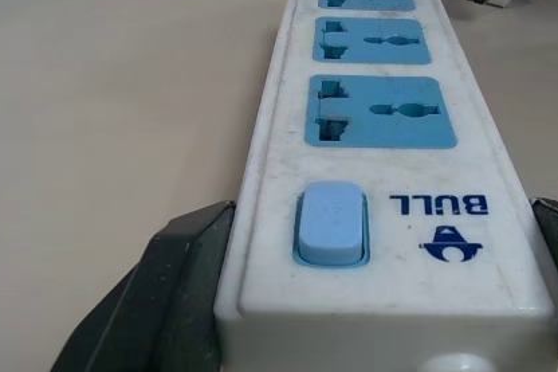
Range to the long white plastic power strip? 0.084 m
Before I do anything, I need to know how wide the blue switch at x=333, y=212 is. 0.011 m
